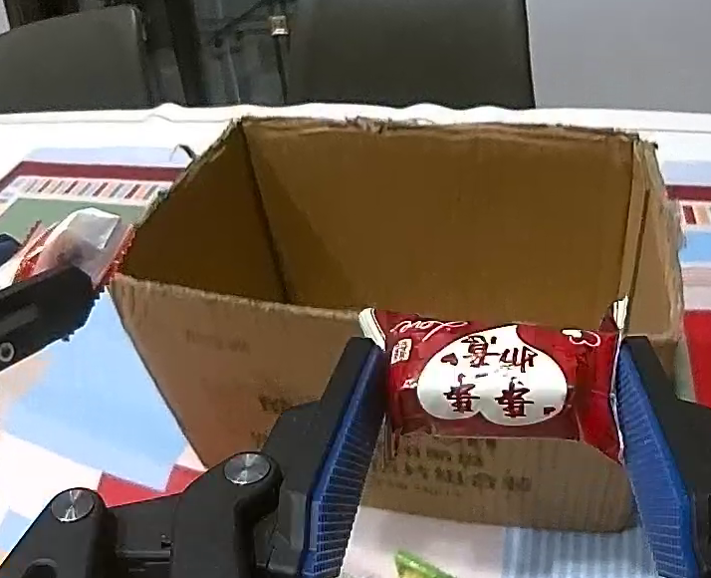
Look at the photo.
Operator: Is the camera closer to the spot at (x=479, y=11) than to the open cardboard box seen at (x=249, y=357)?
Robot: no
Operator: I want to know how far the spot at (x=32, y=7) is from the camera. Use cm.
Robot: 169.1 cm
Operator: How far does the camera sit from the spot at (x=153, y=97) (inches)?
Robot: 34.2 in
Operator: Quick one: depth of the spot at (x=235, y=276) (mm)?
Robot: 357 mm
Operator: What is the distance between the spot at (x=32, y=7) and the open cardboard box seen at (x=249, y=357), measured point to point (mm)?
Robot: 2012 mm
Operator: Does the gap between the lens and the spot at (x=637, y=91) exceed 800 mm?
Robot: yes
